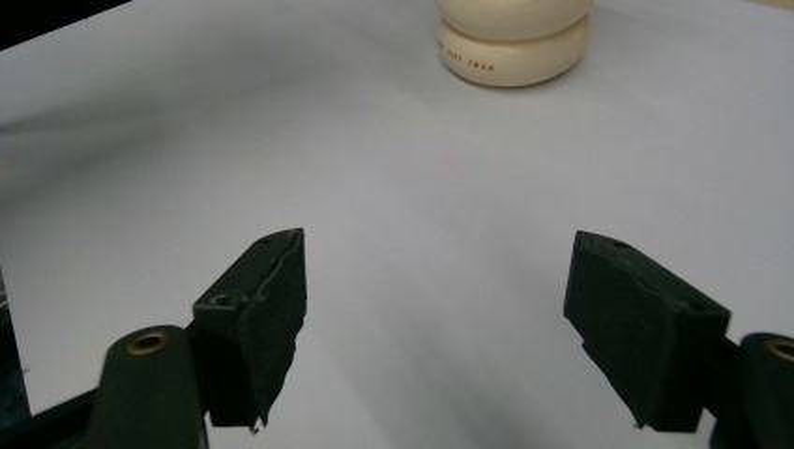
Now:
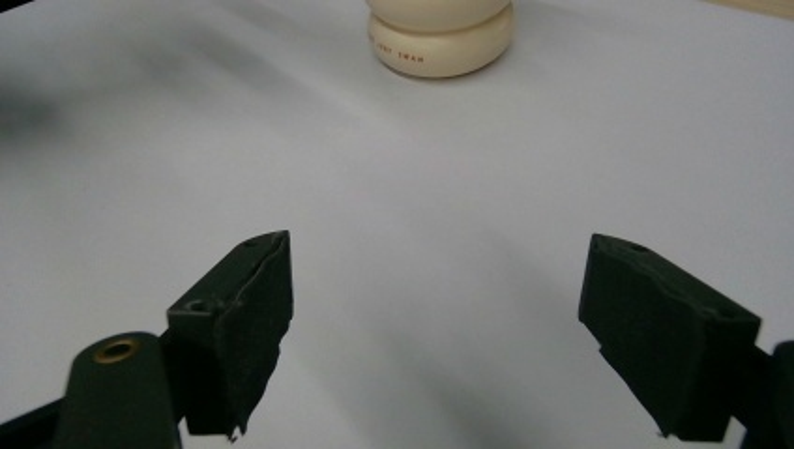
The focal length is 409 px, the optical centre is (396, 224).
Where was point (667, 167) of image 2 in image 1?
[750, 190]
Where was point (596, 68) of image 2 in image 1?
[674, 83]
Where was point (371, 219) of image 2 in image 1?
[432, 223]
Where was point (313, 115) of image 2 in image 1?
[380, 118]
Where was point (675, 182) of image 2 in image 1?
[758, 207]
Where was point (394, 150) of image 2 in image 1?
[458, 156]
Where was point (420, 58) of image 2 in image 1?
[489, 67]
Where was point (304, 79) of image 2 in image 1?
[372, 83]
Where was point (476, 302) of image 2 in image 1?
[535, 313]
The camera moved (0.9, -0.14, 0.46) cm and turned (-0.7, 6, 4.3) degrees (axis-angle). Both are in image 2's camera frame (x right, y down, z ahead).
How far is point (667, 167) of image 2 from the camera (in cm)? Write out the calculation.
Match in image 1: (750, 190)
Lens distortion: small
Without the rotation = (750, 190) rotated by (0.7, -6, -4.3) degrees = (678, 165)
Parallax in x = 678 - 667 = 11 px
Pixels from centre = 678 - 396 = 282 px
Depth = (focal length * move right - pixels from centre * move ahead) / parallax = (409 * 0.9 - 282 * 0.46) / 11 = (368.1 - 129.72) / 11 = 238.38 / 11 = 21.7 cm
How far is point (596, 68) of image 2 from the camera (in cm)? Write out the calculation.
Match in image 1: (674, 83)
Lens distortion: small
Without the rotation = (674, 83) rotated by (0.7, -6, -4.3) degrees = (606, 68)
Parallax in x = 606 - 596 = 10 px
Pixels from centre = 606 - 396 = 210 px
Depth = (focal length * move right - pixels from centre * move ahead) / parallax = (409 * 0.9 - 210 * 0.46) / 10 = (368.1 - 96.6) / 10 = 271.5 / 10 = 27.1 cm
